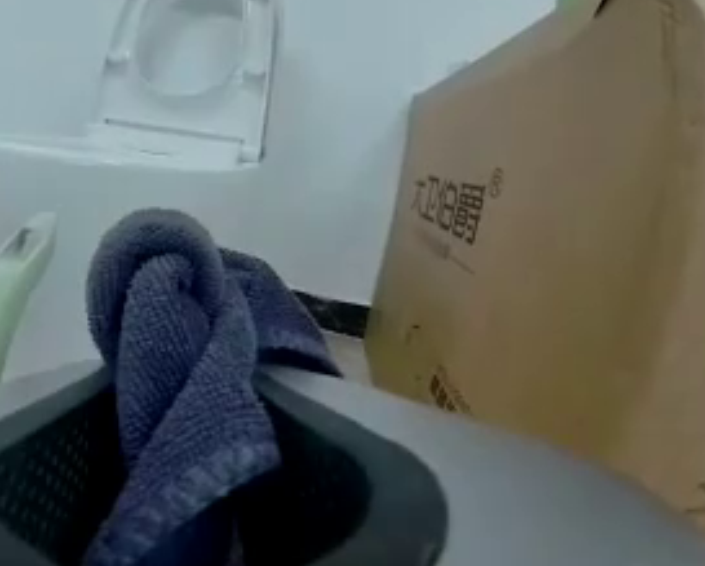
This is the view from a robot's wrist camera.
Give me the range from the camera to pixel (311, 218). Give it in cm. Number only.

102.7

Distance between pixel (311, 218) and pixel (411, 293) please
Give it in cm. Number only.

38.6

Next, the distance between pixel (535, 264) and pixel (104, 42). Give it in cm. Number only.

115.6

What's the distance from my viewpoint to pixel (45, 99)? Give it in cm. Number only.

83.4

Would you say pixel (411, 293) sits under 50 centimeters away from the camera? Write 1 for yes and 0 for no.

0

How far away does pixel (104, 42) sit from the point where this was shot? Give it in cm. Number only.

80.9

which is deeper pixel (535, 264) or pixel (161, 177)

pixel (535, 264)

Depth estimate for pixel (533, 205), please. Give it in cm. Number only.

39.7

